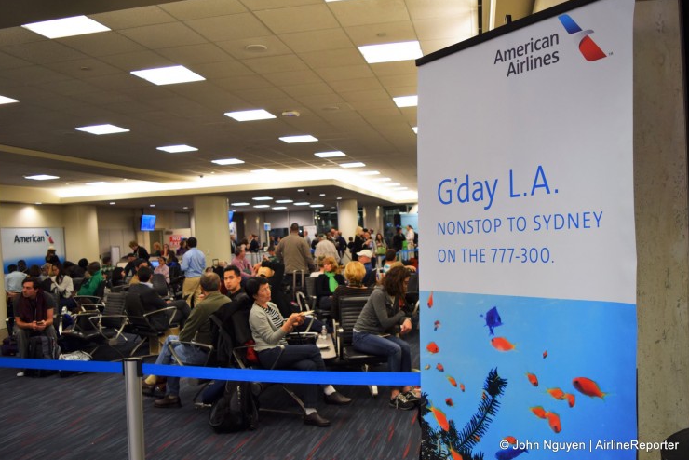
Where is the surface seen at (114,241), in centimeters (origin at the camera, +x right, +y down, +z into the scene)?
(-1090, 55, 2538)

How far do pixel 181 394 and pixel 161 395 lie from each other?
11.1 inches

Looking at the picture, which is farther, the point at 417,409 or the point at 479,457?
the point at 417,409

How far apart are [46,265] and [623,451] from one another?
11.2 m

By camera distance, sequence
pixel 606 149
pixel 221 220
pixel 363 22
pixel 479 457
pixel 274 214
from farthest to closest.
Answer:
1. pixel 274 214
2. pixel 221 220
3. pixel 363 22
4. pixel 479 457
5. pixel 606 149

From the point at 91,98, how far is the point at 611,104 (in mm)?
7434

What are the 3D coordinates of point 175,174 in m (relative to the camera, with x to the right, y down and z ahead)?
(-5.19, -1.70, 16.49)

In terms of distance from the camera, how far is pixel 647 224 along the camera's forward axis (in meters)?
2.14

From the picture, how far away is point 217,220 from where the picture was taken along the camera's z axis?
1947cm

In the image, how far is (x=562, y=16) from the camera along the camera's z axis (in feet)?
5.42

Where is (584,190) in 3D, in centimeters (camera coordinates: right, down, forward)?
(71, -12, 159)

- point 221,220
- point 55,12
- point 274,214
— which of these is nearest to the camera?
point 55,12

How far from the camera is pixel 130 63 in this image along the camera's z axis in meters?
6.08

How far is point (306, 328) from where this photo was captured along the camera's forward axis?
21.0 ft

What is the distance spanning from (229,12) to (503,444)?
4.38 meters

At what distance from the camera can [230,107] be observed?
27.3 feet

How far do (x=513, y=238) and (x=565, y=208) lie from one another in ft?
0.68

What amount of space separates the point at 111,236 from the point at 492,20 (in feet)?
77.7

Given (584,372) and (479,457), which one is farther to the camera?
(479,457)

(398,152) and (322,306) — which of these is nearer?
(322,306)

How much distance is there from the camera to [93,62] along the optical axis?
5976 mm

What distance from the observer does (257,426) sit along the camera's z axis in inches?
180

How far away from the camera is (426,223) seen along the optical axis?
2019 mm
